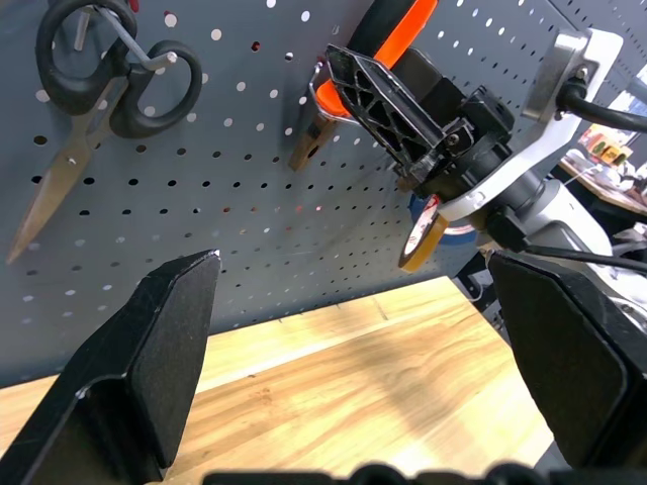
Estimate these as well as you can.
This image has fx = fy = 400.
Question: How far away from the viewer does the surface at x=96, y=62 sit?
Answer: About 6.7 inches from the camera.

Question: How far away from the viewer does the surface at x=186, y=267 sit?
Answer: About 3.4 inches from the camera.

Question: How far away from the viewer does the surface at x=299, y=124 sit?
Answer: About 10.8 inches from the camera.

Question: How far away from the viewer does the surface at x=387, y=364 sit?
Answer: About 18.9 inches from the camera.

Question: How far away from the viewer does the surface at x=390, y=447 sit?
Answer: About 15.6 inches from the camera.

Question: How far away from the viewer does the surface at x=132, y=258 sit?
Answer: About 10.7 inches from the camera.

